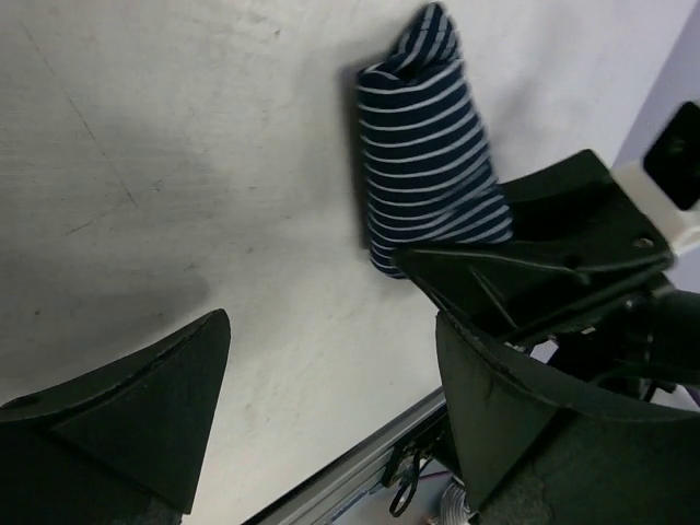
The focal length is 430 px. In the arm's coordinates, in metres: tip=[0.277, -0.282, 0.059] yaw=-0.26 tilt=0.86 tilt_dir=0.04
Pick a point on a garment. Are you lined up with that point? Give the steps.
Garment: pixel (433, 191)
Where the gripper would land if it went straight down: (260, 267)
Offset right in the picture ≈ 0.062 m
Offset up in the picture ≈ 0.023 m
Picture right, in the arm's axes = (cos(yaw), sin(yaw)) = (cos(-0.26), sin(-0.26)) = (0.966, -0.257)
Picture up, in the arm's axes = (-sin(yaw), cos(yaw)) = (0.257, 0.966)
Move = offset right * picture right + offset up * picture up = 0.062 * (0.966, -0.257) + 0.023 * (0.257, 0.966) = (0.066, 0.006) m
Target = tip + move = (0.277, -0.282) + (0.066, 0.006) = (0.343, -0.276) m
Distance to move = sqrt(0.066^2 + 0.006^2) = 0.066 m
Lined up (within 0.02 m)? 0.066 >= 0.02, so no
